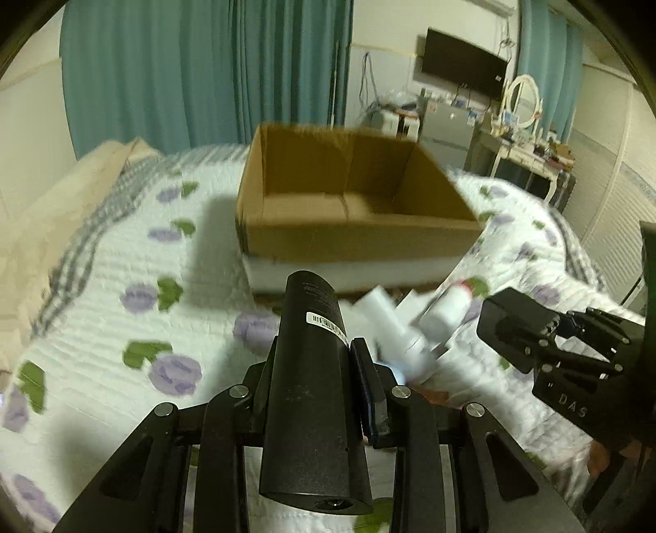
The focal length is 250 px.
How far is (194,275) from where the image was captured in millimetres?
248

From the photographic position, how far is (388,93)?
1.447 metres

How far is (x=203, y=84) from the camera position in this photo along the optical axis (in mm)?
1150

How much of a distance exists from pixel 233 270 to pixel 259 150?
0.140 metres

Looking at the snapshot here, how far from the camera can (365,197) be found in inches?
14.64

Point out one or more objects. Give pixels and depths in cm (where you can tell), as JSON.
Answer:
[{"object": "black tube", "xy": [314, 386], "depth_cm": 8.0}, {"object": "TV", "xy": [463, 70]}, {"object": "mirror", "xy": [525, 99]}]

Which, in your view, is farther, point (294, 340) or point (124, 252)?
point (124, 252)

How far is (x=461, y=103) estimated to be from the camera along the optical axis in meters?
1.249

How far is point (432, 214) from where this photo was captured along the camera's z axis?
288 millimetres

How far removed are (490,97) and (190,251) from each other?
7.889ft

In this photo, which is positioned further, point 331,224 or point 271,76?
point 271,76

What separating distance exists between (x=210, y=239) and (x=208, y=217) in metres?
0.045

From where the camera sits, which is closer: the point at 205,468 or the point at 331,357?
the point at 205,468

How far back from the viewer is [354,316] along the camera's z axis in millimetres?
228

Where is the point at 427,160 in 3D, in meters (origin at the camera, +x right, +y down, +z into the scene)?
(0.143, -0.159, 0.285)

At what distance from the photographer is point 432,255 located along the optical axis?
0.702ft

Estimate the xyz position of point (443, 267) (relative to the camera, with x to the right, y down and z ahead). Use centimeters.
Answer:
(12.7, -1.3, 23.5)

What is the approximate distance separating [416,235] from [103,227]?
0.375 metres
